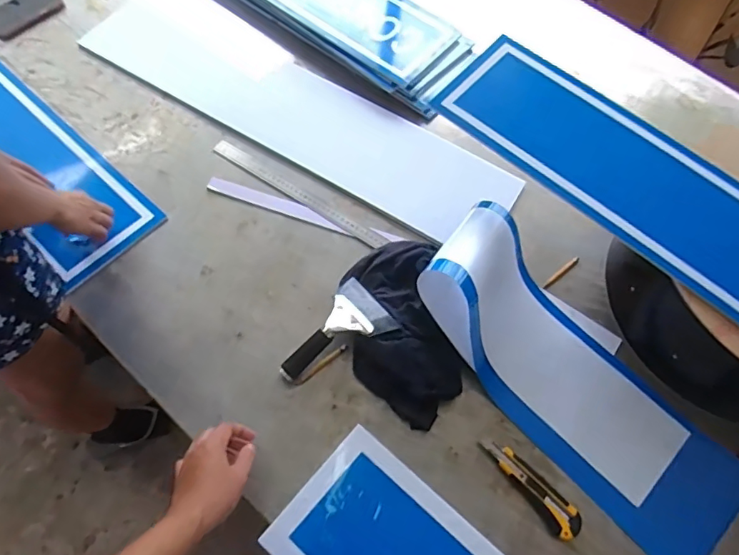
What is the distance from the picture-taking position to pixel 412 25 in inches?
40.40

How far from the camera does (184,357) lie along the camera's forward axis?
0.795m

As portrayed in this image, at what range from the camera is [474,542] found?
0.693 metres

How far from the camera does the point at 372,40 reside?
40.36 inches

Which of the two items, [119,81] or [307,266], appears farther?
[119,81]

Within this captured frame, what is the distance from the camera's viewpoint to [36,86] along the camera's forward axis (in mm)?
984

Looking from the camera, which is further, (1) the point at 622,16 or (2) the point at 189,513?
(1) the point at 622,16

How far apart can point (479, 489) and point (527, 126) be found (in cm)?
60.0

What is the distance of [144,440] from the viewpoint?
1.378 meters

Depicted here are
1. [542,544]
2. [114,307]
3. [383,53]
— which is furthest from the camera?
[383,53]

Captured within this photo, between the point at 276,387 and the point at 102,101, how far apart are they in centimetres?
66.5

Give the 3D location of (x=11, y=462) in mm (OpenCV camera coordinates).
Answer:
(-936, 483, 1364)

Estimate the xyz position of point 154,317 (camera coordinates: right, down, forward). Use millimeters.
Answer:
(-341, 63, 826)

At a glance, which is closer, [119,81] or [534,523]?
[534,523]

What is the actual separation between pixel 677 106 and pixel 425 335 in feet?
2.508

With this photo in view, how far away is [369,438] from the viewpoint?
742 mm

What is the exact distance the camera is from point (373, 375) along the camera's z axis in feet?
2.514

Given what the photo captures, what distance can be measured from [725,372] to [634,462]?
18.4 cm

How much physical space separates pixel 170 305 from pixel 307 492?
0.362m

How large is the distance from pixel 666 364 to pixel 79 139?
1.055 metres

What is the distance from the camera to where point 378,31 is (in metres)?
1.029

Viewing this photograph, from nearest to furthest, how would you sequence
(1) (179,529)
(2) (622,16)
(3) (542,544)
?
(1) (179,529) < (3) (542,544) < (2) (622,16)

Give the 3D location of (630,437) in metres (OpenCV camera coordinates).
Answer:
(0.380, 0.233, 0.762)
